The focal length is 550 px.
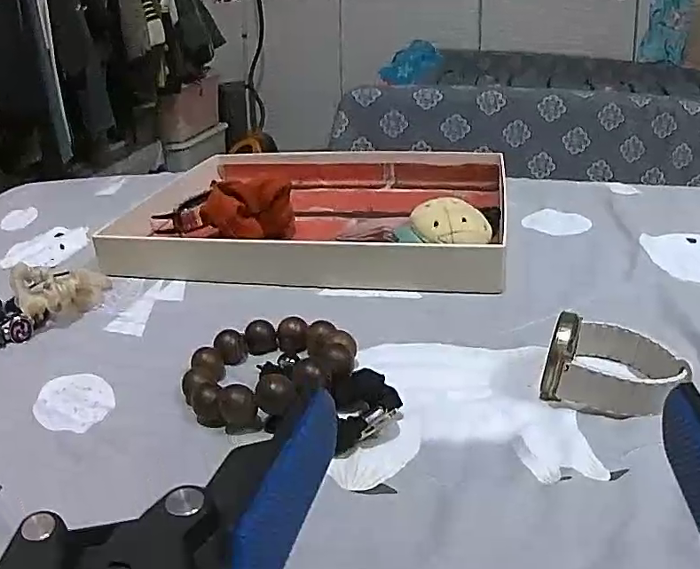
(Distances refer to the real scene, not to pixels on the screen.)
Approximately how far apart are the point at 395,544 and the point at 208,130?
3.251 metres

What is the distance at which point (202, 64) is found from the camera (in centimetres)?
259.4

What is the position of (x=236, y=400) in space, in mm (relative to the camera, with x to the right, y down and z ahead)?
(-55, 53, 249)

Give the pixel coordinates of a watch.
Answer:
(606, 369)

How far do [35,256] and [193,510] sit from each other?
498 mm

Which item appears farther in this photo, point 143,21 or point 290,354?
point 143,21

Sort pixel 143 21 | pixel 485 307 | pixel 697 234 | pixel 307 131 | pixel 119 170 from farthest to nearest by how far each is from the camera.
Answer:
pixel 307 131, pixel 119 170, pixel 143 21, pixel 697 234, pixel 485 307

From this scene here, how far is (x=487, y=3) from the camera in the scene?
3054mm

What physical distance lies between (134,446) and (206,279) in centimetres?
17.6

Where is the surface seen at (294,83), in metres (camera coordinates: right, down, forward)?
(-0.423, -1.327, 3.536)

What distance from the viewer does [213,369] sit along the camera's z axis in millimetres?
290

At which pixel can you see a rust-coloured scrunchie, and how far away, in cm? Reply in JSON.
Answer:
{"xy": [251, 209], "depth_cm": 43.2}

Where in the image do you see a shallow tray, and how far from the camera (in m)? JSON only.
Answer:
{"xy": [300, 267], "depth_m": 0.382}

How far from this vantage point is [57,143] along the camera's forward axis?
171.4 cm

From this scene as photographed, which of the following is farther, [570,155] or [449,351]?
[570,155]

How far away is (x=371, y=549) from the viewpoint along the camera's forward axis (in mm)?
188

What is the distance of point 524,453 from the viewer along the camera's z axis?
0.723 ft

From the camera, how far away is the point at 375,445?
0.789ft

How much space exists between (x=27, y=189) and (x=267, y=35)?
313.3 centimetres

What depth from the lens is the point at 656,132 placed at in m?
1.384
